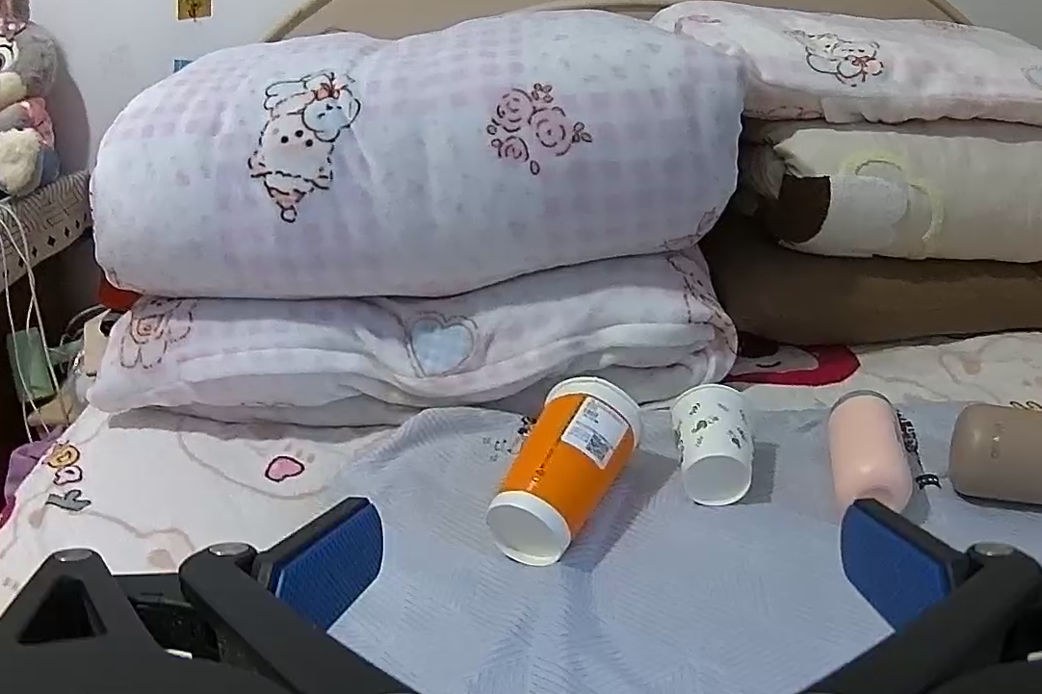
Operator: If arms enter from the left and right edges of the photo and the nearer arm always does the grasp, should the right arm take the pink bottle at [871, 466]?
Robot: yes
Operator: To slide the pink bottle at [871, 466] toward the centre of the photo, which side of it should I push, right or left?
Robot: right
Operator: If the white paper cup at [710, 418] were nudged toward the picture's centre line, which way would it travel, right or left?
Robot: left
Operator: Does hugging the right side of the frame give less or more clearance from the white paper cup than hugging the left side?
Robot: less
